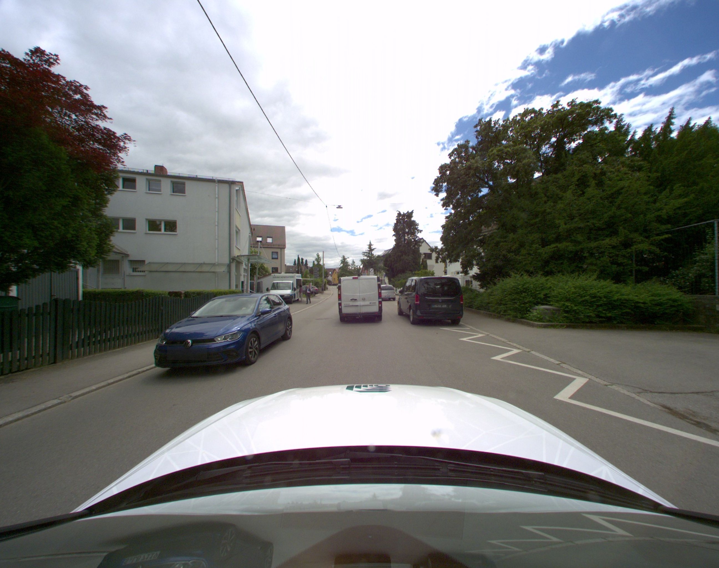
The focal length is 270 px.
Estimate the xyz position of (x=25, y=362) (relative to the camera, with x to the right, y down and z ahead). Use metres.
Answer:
(-6.54, 1.52, 5.19)

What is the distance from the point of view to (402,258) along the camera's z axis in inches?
1717

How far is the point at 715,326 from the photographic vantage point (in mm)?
8251

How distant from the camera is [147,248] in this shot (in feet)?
57.6

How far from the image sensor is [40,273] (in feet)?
17.6

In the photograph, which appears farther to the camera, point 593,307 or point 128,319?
point 593,307

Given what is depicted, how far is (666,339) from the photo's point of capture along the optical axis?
6736 millimetres

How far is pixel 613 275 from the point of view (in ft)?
39.7

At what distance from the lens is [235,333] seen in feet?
18.3

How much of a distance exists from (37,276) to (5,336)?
1.24 m

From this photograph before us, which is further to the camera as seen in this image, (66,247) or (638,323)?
(638,323)

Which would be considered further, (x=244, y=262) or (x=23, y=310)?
(x=244, y=262)

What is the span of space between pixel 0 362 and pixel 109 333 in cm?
199

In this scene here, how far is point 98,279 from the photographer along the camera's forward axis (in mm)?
14786

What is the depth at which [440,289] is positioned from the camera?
12249 mm

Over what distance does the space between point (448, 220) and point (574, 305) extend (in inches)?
349

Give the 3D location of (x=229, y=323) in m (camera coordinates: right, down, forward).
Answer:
(-2.81, 0.84, 5.60)

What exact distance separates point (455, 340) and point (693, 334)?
6.75 m

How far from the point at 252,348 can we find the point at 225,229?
16016 millimetres

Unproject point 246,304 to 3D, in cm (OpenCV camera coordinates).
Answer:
(-374, 70, 855)

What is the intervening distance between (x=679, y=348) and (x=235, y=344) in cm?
947

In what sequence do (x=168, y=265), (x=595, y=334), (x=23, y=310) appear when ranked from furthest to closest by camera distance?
(x=168, y=265) > (x=595, y=334) > (x=23, y=310)

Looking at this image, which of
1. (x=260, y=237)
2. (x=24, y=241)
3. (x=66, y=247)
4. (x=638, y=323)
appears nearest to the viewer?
(x=24, y=241)
